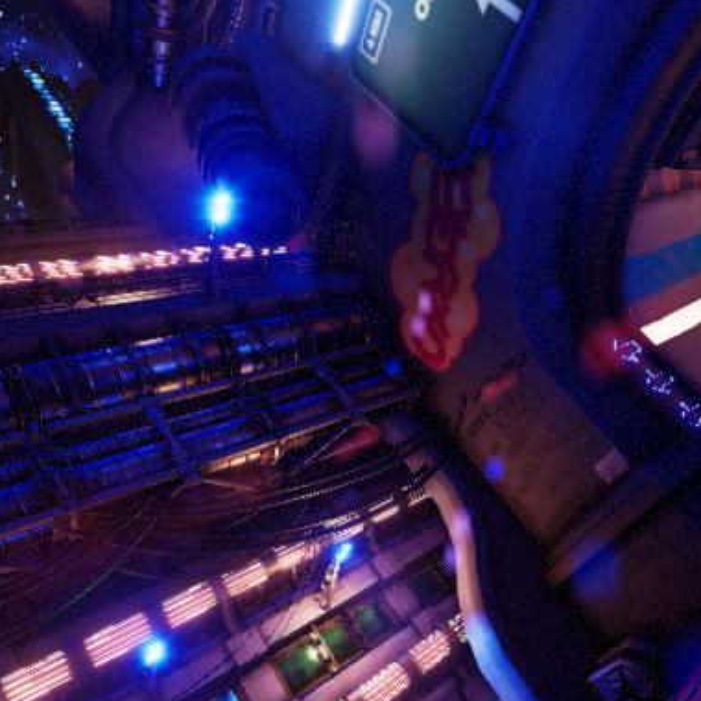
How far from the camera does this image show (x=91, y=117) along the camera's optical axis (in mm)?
37025

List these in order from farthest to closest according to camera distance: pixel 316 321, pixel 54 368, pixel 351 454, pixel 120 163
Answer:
pixel 120 163
pixel 351 454
pixel 316 321
pixel 54 368

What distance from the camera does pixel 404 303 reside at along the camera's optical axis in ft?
65.1

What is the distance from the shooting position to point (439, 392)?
1933 centimetres

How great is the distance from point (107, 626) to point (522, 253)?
1461 centimetres

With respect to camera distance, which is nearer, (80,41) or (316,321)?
(316,321)

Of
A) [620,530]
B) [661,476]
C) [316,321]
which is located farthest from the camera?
[316,321]

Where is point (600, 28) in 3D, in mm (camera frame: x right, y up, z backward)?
(5699, 7178, -13406)

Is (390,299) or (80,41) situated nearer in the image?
(390,299)

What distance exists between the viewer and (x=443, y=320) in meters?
18.5

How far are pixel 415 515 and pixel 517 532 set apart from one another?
463cm

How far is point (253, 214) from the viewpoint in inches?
763

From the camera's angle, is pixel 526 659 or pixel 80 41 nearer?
pixel 526 659

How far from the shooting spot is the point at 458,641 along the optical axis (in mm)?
16748

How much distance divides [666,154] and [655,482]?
1037 cm

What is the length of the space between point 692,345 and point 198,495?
1772 cm

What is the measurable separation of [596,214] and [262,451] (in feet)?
37.8

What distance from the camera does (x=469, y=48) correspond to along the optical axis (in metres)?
15.0

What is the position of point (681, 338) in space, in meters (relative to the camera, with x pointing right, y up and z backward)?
(12.05, 0.43, -20.06)

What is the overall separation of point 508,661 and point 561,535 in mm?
4139

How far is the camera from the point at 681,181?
2065 cm

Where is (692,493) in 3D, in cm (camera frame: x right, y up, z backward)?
(840, -350, -1313)

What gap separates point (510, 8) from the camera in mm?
13915
